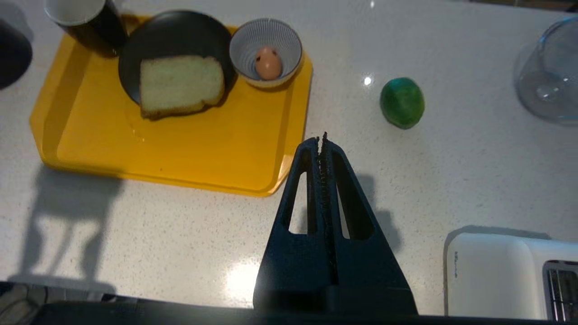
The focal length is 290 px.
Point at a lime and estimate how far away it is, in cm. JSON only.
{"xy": [402, 102], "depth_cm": 44.3}
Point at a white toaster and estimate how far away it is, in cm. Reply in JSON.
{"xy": [510, 276], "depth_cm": 30.4}
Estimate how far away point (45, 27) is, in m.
0.53
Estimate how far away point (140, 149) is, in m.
0.47
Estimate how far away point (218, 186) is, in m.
0.45
